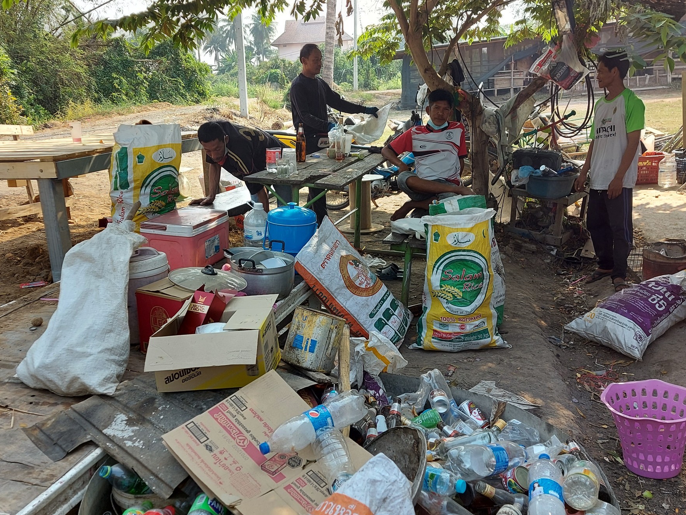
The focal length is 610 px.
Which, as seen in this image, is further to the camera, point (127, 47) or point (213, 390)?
point (127, 47)

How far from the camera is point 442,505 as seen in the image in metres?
2.28

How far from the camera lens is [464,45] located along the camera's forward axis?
13950 millimetres

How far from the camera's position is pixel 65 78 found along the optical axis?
69.4ft

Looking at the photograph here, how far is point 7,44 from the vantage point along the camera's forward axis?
20.7 meters

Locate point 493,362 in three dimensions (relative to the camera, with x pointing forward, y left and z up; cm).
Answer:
(405, -99, -69)

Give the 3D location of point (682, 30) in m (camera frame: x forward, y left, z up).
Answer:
(4.00, -2.14, 1.43)

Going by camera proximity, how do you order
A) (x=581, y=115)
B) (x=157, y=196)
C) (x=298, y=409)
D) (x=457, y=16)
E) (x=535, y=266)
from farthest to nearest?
(x=581, y=115)
(x=457, y=16)
(x=535, y=266)
(x=157, y=196)
(x=298, y=409)

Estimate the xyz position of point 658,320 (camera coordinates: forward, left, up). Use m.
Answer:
(4.41, -2.22, -0.45)

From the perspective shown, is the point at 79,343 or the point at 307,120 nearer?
the point at 79,343

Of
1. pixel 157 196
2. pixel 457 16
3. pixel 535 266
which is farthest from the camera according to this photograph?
pixel 457 16

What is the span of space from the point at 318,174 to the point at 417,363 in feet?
5.92

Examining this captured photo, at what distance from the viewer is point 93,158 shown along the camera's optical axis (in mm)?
4770

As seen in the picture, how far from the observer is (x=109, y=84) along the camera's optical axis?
23215 mm

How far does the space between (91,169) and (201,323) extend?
252 centimetres

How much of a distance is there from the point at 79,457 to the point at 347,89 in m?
41.0

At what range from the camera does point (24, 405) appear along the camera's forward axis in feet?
8.43

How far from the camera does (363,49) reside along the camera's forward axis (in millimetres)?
8622

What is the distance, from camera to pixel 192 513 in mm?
2161

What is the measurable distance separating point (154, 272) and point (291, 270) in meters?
0.86

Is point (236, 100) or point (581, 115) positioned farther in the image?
point (236, 100)

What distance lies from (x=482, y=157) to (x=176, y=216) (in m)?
4.12

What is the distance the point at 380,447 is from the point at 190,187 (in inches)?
261
